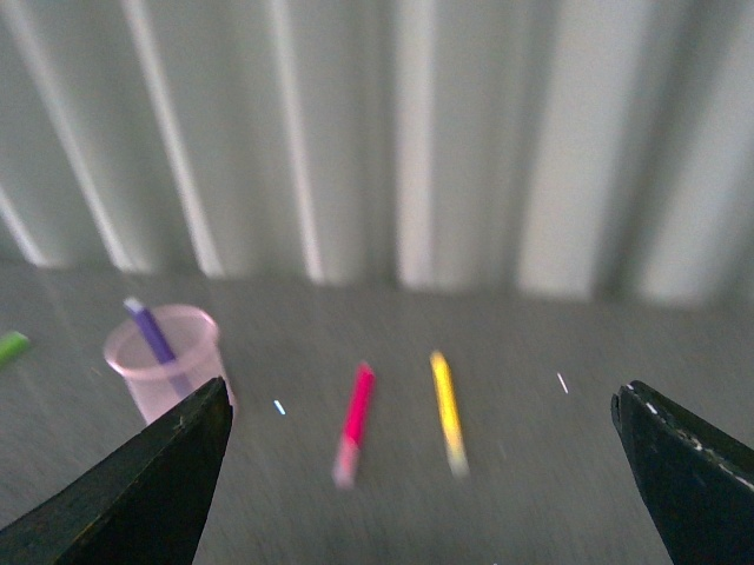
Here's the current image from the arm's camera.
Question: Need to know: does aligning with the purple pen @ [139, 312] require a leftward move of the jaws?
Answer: Yep.

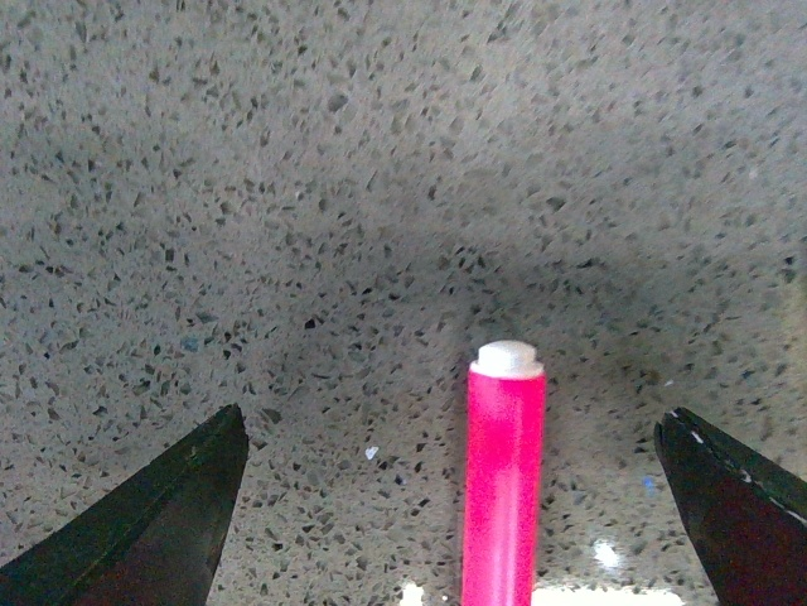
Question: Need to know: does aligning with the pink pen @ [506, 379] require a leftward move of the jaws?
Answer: Nope.

